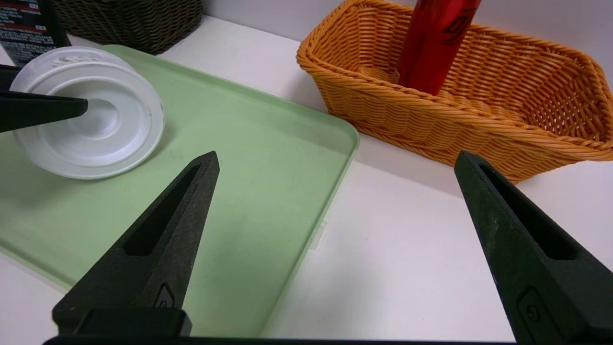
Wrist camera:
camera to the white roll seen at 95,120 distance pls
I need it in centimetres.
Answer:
Around 25.8 cm.
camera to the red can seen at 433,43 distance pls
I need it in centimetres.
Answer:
Around 30.3 cm.
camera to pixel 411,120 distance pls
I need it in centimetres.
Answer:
Around 29.7 cm.
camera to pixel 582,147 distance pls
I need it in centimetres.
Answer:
Around 23.8 cm.
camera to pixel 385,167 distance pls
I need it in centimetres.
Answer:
Around 32.7 cm.
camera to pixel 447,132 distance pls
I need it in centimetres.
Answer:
Around 29.0 cm.
